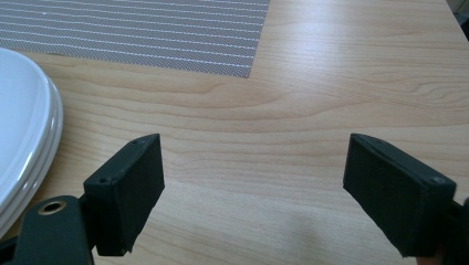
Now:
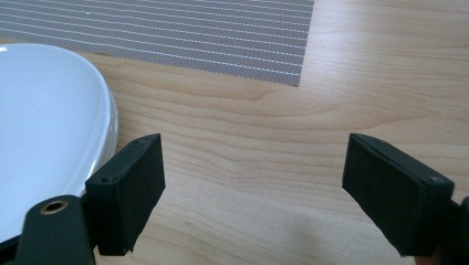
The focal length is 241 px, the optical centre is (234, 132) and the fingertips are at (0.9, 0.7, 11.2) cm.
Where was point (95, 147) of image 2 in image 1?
[29, 145]
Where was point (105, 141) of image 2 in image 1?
[41, 140]
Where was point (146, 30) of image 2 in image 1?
[103, 29]
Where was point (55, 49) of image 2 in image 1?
[1, 50]
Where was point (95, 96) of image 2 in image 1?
[33, 94]
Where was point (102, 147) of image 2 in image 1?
[37, 145]
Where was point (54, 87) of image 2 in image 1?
out of view
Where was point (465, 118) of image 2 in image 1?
[403, 102]
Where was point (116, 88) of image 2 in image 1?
[68, 88]
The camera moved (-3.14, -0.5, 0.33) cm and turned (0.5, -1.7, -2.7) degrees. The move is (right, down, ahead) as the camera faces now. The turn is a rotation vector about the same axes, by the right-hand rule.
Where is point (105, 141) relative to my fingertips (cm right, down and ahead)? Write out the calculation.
Match in image 1: (41, 140)
Lens distortion: small
Corrected for the turn = (41, 140) rotated by (-0.5, 1.7, 2.7) degrees = (52, 133)
Disparity in x = 52 - 105 = -53 px
Pixels from centre = 52 - 234 = -182 px
Depth = (focal length * move right - pixels from centre * move ahead) / disparity = (241 * (-3.14) - (-182) * 0.33) / (-53) = (-756.74 - (-60.06)) / (-53) = -696.68 / (-53) = 13.1 cm
Right of the camera = (x - centre x) * depth / focal length = (105 - 234) * 13.1 / 241 = -7.0 cm
Down from the camera = (y - centre y) * depth / focal length = (141 - 132) * 13.1 / 241 = 0.5 cm
Offset = (right, down, depth) - fingertips = (-7.0, 0.5, 13.1) - (0.9, 0.7, 11.2) = (-7.9, -0.2, 1.9) cm
Between the fingers? no
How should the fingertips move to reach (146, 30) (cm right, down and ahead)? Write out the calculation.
Match in image 1: (103, 29)
Lens distortion: small
Corrected for the turn = (103, 29) rotated by (-0.5, 1.7, 2.7) degrees = (117, 27)
Disparity in x = 117 - 146 = -29 px
Pixels from centre = 117 - 234 = -117 px
Depth = (focal length * move right - pixels from centre * move ahead) / disparity = (241 * (-3.14) - (-117) * 0.33) / (-29) = (-756.74 - (-38.61)) / (-29) = -718.13 / (-29) = 24.8 cm
Right of the camera = (x - centre x) * depth / focal length = (146 - 234) * 24.8 / 241 = -9.1 cm
Down from the camera = (y - centre y) * depth / focal length = (30 - 132) * 24.8 / 241 = -10.5 cm
Offset = (right, down, depth) - fingertips = (-9.1, -10.5, 24.8) - (0.9, 0.7, 11.2) = (-10.0, -11.2, 13.6) cm
Between the fingers? no
